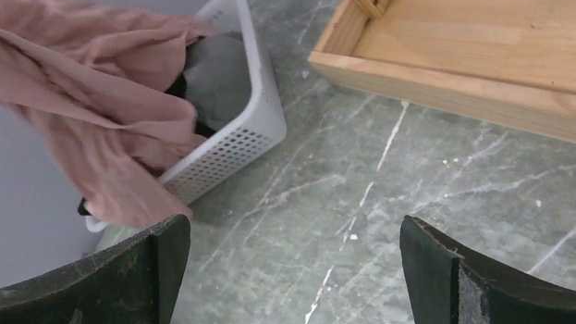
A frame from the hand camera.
How far ahead along the tool axis is the basket at pixel column 254, row 131 from the TCP?

about 10.7 in

Report the distance the cloth at pixel column 78, row 62 lies ahead of the fingertips along the gripper's heading.

about 11.1 in

Left of the end effector or right of it, where's the cloth at pixel column 78, row 62?

left

